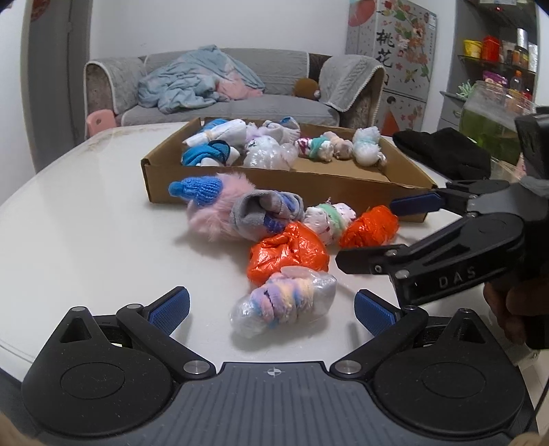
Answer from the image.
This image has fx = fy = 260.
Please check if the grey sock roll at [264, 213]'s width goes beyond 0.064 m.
No.

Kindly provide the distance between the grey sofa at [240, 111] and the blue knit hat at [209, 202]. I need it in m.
1.179 m.

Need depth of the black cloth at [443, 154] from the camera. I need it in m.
0.423 m.

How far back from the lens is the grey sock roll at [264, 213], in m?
0.176 m.

